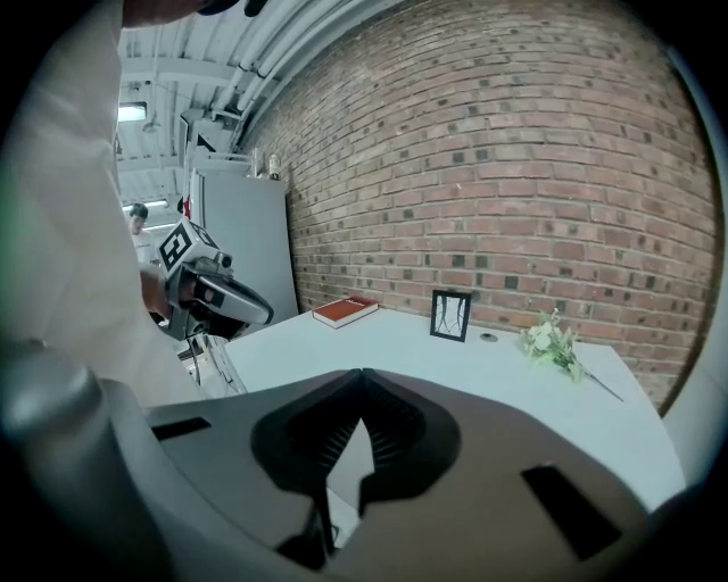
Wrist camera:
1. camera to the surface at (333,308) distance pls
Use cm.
Approximately 73.8 cm
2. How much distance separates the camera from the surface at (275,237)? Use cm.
Approximately 98.3 cm
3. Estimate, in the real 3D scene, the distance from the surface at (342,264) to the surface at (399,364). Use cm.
Approximately 61.0 cm
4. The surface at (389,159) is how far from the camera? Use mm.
Approximately 600 mm
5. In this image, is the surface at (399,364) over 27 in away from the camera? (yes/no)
No
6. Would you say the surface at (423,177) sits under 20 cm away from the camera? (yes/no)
No
